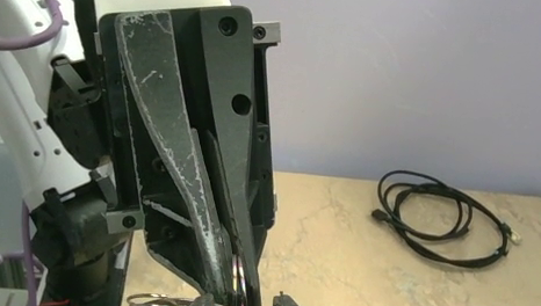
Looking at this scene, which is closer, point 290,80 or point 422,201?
point 290,80

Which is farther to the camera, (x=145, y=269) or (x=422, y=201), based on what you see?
(x=422, y=201)

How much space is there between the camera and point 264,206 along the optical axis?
0.233m

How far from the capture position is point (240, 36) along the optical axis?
205mm

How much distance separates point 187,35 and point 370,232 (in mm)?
573

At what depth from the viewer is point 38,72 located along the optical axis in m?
0.359

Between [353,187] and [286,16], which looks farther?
[353,187]

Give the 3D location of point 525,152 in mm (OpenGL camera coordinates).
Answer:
(426, 0, -860)

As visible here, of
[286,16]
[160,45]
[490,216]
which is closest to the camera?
[160,45]

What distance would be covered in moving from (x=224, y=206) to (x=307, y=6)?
0.560m

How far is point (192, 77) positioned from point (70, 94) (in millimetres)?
164

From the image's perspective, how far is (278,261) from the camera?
2.122 feet

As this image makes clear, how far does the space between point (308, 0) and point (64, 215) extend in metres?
0.423

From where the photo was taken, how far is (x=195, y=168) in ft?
0.587

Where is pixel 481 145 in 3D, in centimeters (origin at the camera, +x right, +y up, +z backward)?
(34.5, 1.1, -84.2)

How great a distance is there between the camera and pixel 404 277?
2.170ft

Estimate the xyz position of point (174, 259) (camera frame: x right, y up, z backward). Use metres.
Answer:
(-0.040, -0.044, -0.204)

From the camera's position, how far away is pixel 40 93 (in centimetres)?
36.2

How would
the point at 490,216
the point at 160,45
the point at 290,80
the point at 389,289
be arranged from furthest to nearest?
the point at 490,216 → the point at 290,80 → the point at 389,289 → the point at 160,45

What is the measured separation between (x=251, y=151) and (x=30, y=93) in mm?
326

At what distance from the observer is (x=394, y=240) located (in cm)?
72.0

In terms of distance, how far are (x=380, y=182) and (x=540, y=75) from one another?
284 millimetres

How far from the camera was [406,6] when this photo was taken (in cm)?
70.4
